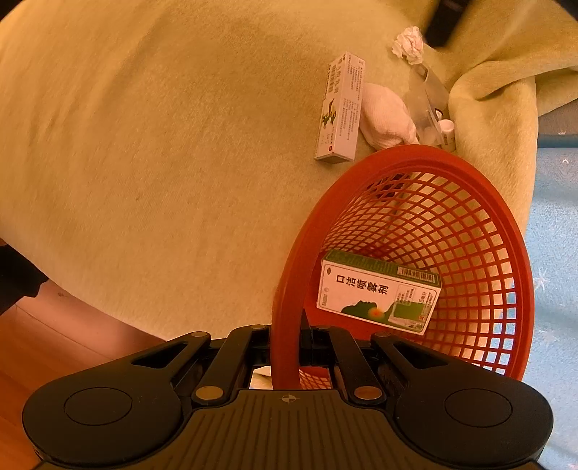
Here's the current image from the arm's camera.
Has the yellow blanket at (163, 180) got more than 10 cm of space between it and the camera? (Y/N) Y.
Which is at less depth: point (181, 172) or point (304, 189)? Weighing point (181, 172) against point (304, 189) for camera distance, the nearer is point (181, 172).
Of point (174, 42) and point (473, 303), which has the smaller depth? Weighing point (174, 42) against point (473, 303) for camera distance, the nearer is point (473, 303).
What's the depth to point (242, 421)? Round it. Along the camera's viewing axis, point (242, 421) is 5 cm out.
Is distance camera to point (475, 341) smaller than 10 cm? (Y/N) N.
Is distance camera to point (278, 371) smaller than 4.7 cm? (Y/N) N.
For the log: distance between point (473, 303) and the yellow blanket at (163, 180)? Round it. Measured point to point, point (473, 303) and the yellow blanket at (163, 180) are 27 cm apart.
